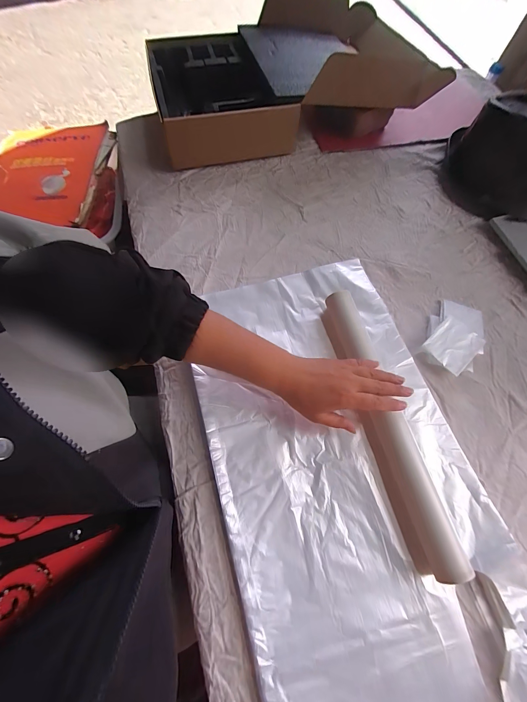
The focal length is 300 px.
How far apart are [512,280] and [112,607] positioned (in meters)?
0.679

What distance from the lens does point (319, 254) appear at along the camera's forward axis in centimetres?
52.1

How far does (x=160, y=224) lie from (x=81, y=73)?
74.29 inches

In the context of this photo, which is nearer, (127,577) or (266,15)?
(127,577)

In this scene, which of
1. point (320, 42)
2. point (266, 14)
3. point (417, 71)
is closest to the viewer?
point (417, 71)

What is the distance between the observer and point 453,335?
446 mm

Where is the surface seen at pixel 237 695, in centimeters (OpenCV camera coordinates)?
(-2.6, 34.1, 29.3)

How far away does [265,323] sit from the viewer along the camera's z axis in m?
0.455

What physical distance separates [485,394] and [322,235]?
1.186ft

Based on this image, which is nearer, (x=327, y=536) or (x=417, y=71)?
(x=327, y=536)

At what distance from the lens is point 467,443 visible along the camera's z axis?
0.398m

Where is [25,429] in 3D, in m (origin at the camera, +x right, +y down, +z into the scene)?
(-0.128, 0.042, 0.159)

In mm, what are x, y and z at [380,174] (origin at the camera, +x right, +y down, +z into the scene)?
(237, -355, 597)

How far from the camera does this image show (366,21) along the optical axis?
0.772 meters

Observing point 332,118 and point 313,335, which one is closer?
point 313,335

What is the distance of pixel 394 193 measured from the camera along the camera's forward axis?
22.70 inches

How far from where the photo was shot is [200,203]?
0.549 meters

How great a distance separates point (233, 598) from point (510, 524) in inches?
13.23

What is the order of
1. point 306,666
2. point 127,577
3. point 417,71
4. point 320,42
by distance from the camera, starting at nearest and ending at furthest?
point 127,577
point 306,666
point 417,71
point 320,42

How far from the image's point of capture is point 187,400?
41.2 centimetres

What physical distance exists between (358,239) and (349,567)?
0.496 m

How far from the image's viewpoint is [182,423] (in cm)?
40.0

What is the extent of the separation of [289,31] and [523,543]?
1.052m
